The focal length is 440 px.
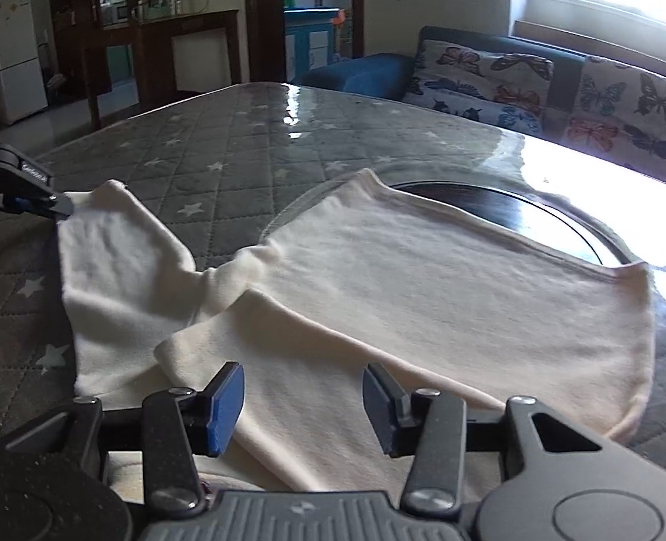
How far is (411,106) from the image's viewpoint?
0.667 metres

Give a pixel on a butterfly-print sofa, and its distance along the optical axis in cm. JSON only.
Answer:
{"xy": [566, 95], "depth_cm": 156.9}

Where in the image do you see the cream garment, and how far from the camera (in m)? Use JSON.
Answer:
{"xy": [420, 283], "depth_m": 0.297}

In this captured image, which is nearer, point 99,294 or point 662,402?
point 662,402

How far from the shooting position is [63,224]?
0.345m

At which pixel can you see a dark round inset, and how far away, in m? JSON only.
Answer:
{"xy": [507, 212], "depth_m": 0.390}

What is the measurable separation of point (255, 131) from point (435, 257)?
346 mm

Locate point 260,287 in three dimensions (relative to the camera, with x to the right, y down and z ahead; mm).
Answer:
(-47, 11, 279)

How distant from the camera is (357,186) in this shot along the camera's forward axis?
1.298 ft

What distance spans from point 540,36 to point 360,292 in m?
2.147

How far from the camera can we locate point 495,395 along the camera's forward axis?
0.214 m

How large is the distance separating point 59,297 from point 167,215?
13.0 cm

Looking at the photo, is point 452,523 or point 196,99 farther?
point 196,99

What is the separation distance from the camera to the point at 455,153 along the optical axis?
1.640 feet

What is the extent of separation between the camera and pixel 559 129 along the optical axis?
61.96 inches

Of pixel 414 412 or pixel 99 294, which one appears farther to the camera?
pixel 99 294

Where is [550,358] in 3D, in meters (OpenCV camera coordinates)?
(0.132, 0.053, 0.237)

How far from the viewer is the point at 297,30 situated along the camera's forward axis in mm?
3088

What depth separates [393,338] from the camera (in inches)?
9.92

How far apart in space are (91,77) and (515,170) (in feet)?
11.032
